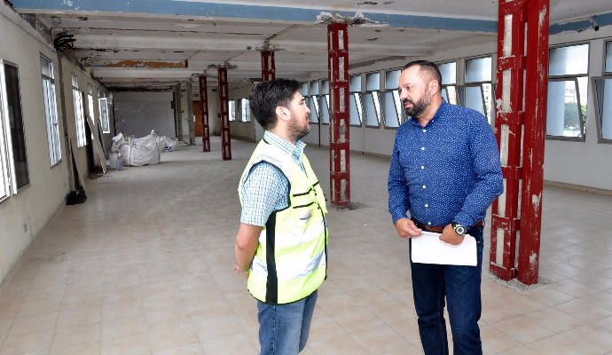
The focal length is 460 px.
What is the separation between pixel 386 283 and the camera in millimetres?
3873

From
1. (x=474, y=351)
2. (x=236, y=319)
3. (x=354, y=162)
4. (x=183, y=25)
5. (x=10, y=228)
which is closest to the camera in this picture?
(x=474, y=351)

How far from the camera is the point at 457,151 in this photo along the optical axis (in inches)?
78.6

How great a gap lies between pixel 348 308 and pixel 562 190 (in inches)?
246

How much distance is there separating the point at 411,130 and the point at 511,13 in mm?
2021

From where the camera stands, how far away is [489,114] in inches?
386

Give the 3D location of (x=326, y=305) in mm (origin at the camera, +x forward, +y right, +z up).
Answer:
(3451, 157, -965)

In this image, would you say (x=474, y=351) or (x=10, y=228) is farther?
(x=10, y=228)

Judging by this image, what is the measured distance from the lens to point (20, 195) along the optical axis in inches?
191

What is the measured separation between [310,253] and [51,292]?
10.3 feet

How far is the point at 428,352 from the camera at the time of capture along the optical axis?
7.55ft

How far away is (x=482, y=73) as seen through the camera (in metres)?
9.90

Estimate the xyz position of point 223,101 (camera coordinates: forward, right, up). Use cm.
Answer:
(1403, -251, 232)

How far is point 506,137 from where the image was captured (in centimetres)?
362

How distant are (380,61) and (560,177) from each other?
619 centimetres

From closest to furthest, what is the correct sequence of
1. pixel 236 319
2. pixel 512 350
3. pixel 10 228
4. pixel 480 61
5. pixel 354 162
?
1. pixel 512 350
2. pixel 236 319
3. pixel 10 228
4. pixel 480 61
5. pixel 354 162

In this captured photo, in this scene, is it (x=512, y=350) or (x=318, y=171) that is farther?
(x=318, y=171)

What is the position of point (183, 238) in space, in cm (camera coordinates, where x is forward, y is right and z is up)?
(546, -146, -72)

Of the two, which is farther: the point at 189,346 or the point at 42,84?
the point at 42,84

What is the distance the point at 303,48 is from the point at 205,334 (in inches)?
299

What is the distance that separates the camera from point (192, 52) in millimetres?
10500

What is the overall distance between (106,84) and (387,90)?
1327 centimetres

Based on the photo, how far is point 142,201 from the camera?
25.7ft
